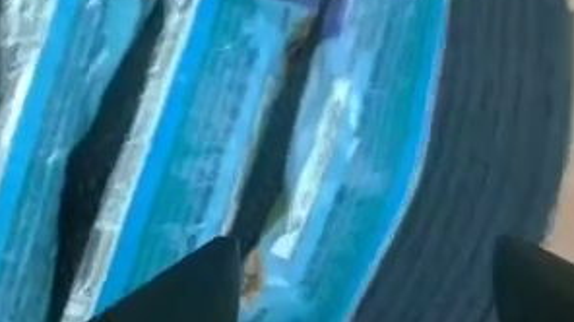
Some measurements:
[request] Camera distance of the spot at (446, 16), in millimeters? Roughly is fine. Leave out the unit.
[reply] 183
[request] Camera distance of the spot at (142, 187), in millimeters? Roughly is fine. Leave out the unit.
[reply] 154
[request] Camera distance of the spot at (33, 66), in millimeters? Roughly is fine. Leave out the unit.
[reply] 150
[request] Camera distance of the spot at (148, 136), in millimeters? Roughly is fine. Leave out the unit.
[reply] 155
[request] Camera distance of the spot at (31, 196), in millimeters? Roughly is fine. Leave out the unit.
[reply] 147
[request] Camera distance of the spot at (415, 173), in millimeters? Roughly is fine. Leave out the unit.
[reply] 158
[request] What depth does the camera see the spot at (410, 301) at, in millimeters? Roughly is fine. Leave out the unit.
[reply] 176
[request] Can you measure the spot at (31, 196) to the spot at (33, 66), in millimeters? Roughly is fine. Leave out the unit.
[reply] 31
